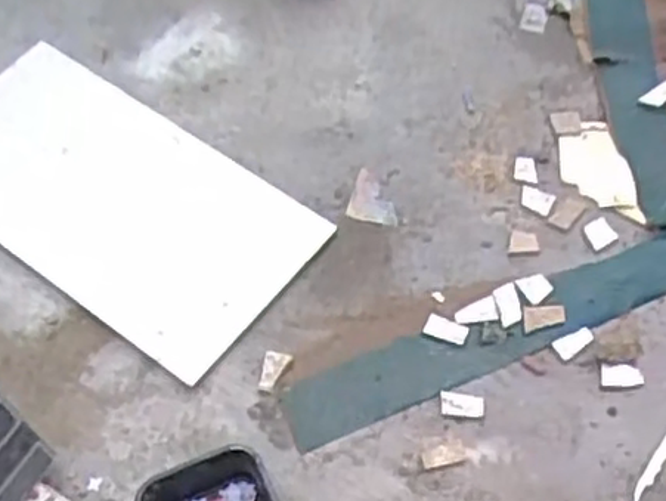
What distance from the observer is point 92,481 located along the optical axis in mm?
1174

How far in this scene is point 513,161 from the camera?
1366 mm

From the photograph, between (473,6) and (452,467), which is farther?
(473,6)

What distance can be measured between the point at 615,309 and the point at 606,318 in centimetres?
1.9

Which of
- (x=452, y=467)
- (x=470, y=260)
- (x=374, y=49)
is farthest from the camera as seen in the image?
(x=374, y=49)

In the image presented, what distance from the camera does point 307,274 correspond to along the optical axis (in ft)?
4.291

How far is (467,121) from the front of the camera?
138.6 cm

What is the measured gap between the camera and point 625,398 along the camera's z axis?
47.64 inches

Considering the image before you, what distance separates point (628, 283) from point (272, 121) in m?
0.554

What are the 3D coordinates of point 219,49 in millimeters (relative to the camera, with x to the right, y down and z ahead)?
(-169, -300, 1432)

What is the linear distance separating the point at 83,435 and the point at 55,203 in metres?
0.342

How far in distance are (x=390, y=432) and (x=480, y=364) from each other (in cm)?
15.1

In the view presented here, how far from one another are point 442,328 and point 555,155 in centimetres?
31.2

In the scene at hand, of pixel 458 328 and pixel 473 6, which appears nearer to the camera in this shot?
pixel 458 328

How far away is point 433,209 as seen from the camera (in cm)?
133.8

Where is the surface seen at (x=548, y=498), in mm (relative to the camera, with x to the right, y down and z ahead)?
(269, 309, 1159)

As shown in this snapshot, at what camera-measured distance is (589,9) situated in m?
1.440

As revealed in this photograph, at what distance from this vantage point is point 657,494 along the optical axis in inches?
45.45

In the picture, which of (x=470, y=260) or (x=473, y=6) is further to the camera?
(x=473, y=6)

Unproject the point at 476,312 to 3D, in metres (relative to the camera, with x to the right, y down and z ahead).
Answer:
(0.192, 0.083, 1.262)

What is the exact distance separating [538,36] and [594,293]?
1.358 feet

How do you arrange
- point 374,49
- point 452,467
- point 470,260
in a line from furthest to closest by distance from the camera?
point 374,49
point 470,260
point 452,467

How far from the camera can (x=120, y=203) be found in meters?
1.348
